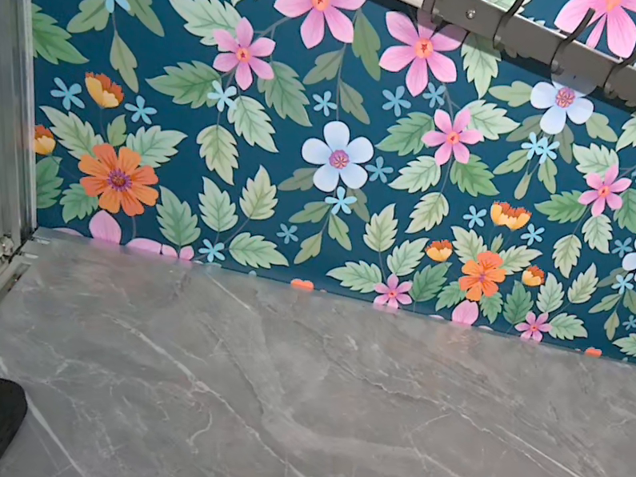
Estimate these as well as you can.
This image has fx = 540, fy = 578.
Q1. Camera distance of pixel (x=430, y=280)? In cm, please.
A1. 77.7

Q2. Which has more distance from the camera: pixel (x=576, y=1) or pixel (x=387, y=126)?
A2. pixel (x=387, y=126)

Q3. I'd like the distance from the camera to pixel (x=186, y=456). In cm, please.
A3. 53.4

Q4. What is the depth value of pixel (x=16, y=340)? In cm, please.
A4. 60.9

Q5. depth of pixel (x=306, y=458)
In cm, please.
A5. 55.1

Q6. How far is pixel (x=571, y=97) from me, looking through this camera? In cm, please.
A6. 62.6

